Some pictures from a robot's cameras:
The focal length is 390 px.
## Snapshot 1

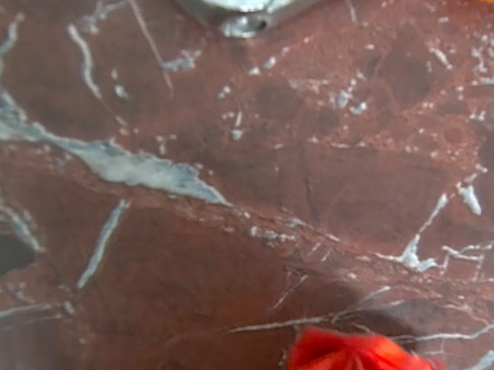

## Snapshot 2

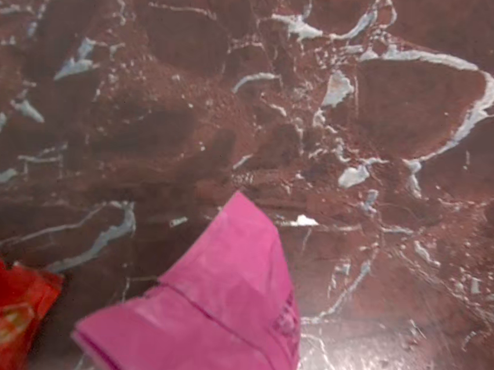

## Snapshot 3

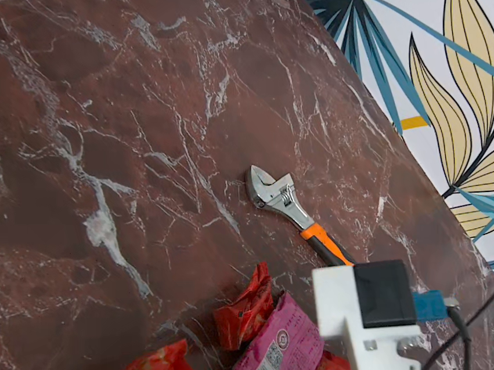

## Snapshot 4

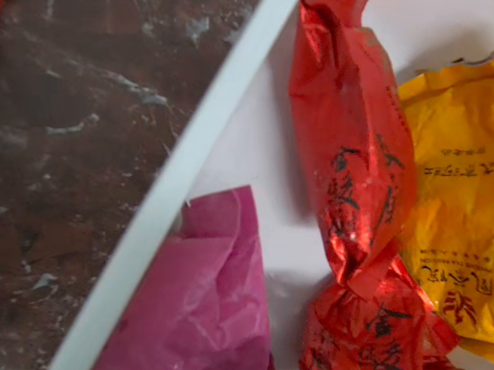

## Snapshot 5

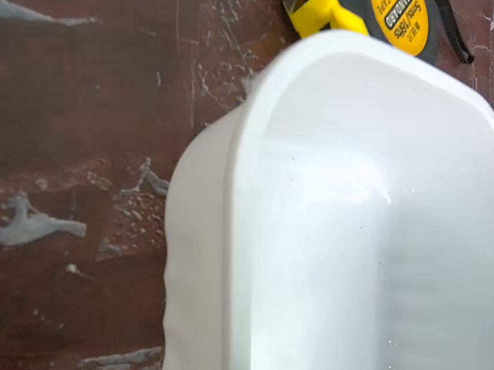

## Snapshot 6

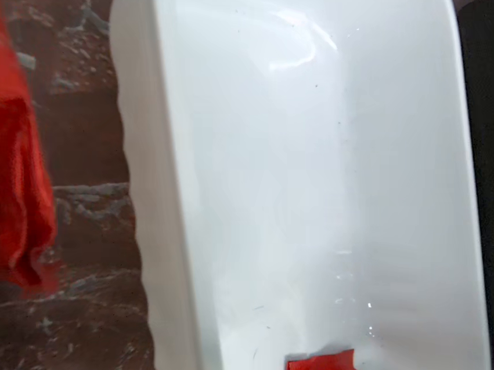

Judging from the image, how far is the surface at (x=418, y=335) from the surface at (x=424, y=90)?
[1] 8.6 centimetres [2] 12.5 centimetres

2

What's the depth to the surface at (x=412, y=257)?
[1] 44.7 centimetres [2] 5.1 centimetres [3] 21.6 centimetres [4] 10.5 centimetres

3

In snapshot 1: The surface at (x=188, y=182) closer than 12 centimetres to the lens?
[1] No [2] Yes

2

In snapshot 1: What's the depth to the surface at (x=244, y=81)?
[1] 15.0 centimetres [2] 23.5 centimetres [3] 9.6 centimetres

3

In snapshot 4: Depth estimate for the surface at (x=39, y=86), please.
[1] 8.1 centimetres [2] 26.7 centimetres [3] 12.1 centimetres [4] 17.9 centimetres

3

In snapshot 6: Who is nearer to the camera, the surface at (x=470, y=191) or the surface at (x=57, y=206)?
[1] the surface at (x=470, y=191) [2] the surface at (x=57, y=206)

2

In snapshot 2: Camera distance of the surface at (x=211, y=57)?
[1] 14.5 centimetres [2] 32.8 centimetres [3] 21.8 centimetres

1

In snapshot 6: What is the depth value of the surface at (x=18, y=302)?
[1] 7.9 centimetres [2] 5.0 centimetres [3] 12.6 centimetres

3

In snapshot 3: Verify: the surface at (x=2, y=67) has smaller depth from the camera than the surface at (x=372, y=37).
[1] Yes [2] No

1

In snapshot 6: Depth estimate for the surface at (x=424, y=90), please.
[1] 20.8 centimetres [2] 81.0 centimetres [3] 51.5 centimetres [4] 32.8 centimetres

1

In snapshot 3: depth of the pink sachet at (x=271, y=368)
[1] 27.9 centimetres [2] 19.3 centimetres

1

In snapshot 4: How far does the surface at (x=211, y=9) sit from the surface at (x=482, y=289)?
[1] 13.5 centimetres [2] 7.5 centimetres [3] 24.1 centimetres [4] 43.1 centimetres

1

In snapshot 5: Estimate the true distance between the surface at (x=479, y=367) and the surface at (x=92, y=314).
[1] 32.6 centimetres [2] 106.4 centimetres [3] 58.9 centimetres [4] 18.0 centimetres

4

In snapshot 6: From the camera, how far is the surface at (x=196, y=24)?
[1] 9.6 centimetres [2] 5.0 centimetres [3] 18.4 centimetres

3

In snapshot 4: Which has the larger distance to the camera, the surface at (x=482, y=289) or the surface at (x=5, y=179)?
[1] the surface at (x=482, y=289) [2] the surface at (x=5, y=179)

1

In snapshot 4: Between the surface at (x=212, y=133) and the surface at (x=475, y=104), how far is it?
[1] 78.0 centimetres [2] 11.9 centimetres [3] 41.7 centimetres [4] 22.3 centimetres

2

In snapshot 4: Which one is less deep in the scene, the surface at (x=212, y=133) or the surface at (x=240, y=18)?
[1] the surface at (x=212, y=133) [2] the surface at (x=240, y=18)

1

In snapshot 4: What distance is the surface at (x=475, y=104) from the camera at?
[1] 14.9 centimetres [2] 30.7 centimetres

1

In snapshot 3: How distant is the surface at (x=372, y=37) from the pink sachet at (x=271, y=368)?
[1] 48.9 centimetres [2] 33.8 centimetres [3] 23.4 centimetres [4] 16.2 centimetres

1

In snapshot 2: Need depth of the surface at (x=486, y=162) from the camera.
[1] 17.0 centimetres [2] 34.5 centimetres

1

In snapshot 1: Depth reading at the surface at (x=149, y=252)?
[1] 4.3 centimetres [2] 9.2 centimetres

2

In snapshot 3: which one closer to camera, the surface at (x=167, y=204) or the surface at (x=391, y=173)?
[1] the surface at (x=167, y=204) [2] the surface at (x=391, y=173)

1

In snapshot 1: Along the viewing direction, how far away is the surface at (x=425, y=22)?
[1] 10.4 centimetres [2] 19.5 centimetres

1

